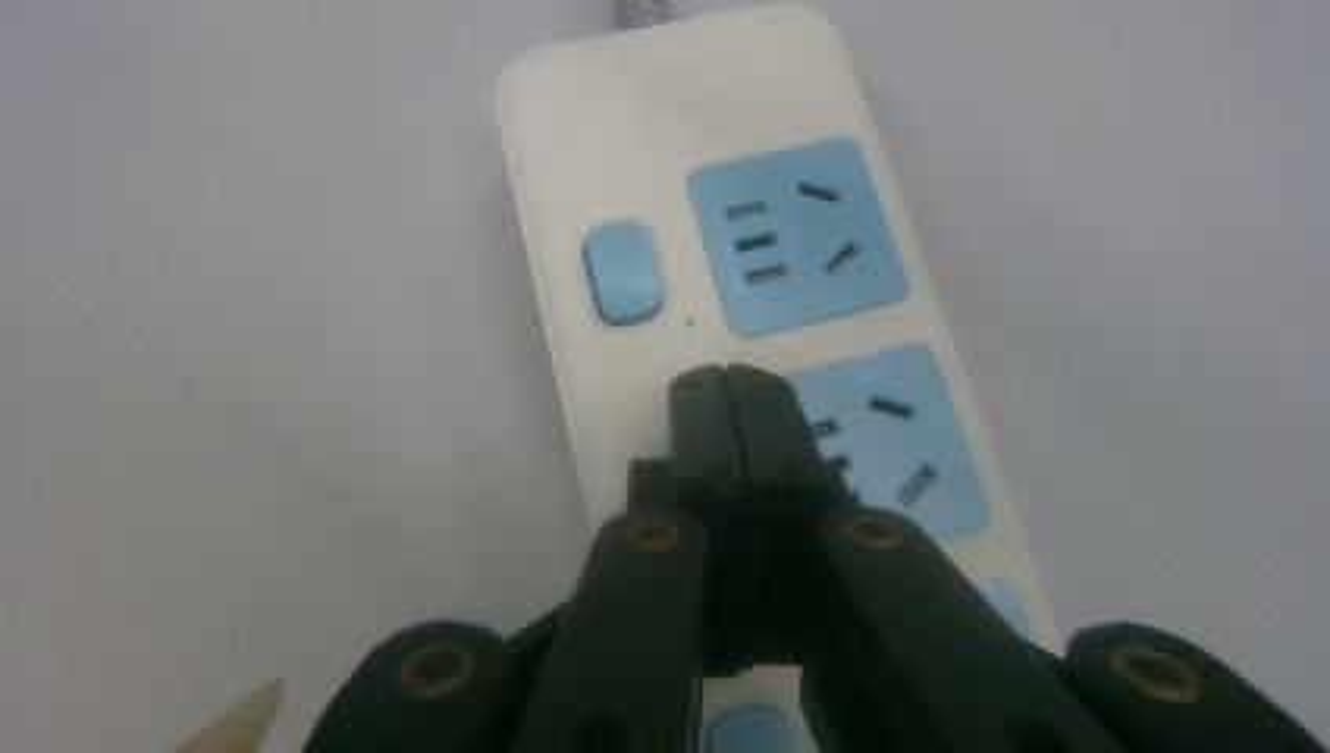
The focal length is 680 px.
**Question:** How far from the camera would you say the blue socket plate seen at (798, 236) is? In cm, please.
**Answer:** Maybe 12.3 centimeters.

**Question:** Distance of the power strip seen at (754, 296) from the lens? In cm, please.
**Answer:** It's 12.1 centimeters away.

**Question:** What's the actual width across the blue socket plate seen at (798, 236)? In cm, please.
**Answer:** 3.3 centimeters wide.

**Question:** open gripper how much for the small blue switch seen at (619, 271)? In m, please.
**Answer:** 0.012 meters wide.

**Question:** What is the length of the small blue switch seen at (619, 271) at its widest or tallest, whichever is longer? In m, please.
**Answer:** About 0.018 meters.

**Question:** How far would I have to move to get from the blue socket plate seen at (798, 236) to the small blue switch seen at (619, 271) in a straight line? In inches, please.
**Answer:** Straight line: 1.3 inches.

